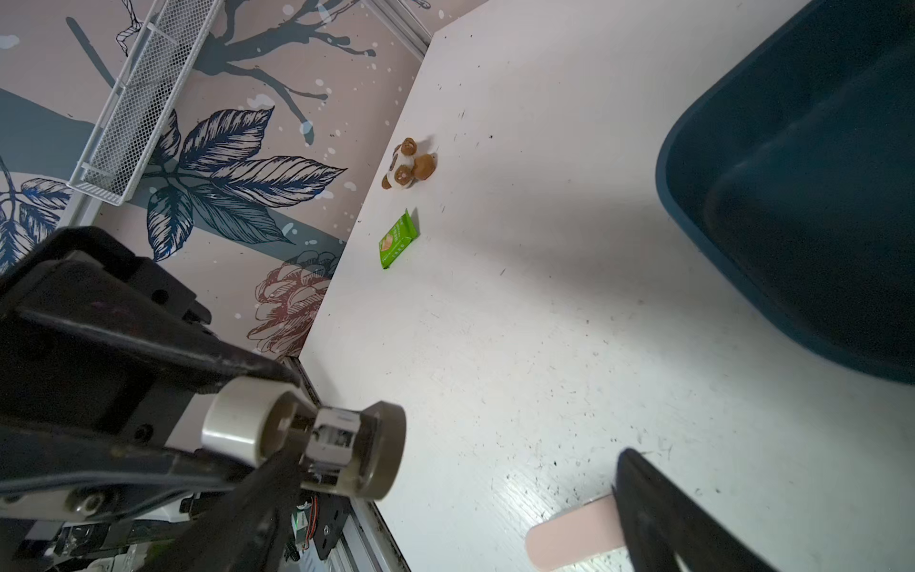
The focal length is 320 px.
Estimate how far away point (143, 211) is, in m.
0.529
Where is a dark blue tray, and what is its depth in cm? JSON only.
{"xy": [786, 161], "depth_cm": 20.0}
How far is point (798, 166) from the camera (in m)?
0.196
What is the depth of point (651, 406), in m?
0.213
